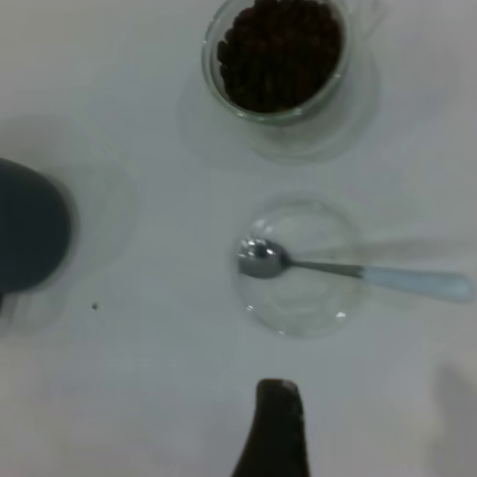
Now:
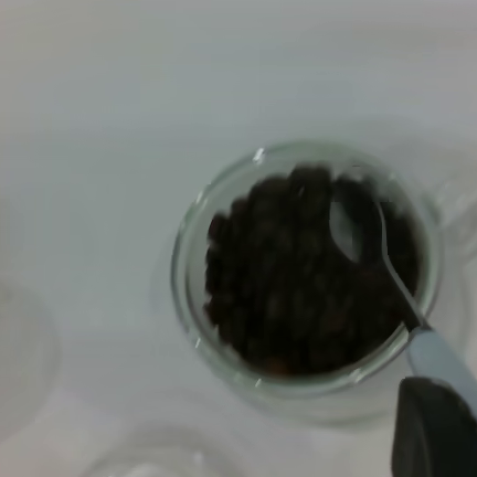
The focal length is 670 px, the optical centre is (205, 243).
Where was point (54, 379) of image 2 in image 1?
[138, 207]
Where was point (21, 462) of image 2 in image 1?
[137, 261]
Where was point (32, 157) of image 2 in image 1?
[61, 82]
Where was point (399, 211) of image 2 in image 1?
[320, 3]
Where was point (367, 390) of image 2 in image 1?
[333, 132]
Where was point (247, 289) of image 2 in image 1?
[249, 83]
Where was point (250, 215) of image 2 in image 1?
[237, 40]
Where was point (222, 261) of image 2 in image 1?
[230, 71]
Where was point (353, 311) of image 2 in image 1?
[312, 68]
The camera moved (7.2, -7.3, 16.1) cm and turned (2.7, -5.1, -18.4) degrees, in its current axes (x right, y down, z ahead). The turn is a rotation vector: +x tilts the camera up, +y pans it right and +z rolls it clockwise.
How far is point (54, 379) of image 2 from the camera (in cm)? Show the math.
Match in image 1: (138, 207)
Lens distortion: small
Corrected for the turn = (138, 207) rotated by (-2.7, 5.1, 18.4) degrees = (207, 228)
Parallax in x = 207 - 54 = 153 px
Pixels from centre = 207 - 205 = 2 px
Depth = (focal length * move right - pixels from centre * move ahead) / parallax = (670 * 7.2 - 2 * 16.1) / 153 = (4824 - 32.2) / 153 = 4791.8 / 153 = 31.3 cm
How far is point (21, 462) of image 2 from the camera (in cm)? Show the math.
Match in image 1: (137, 261)
Lens distortion: small
Corrected for the turn = (137, 261) rotated by (-2.7, 5.1, 18.4) degrees = (189, 279)
Parallax in y = 279 - 462 = -183 px
Pixels from centre = 279 - 243 = 36 px
Depth = (focal length * move down - pixels from centre * move ahead) / parallax = (670 * (-7.3) - 36 * 16.1) / (-183) = (-4891 - 579.6) / (-183) = -5470.6 / (-183) = 29.9 cm
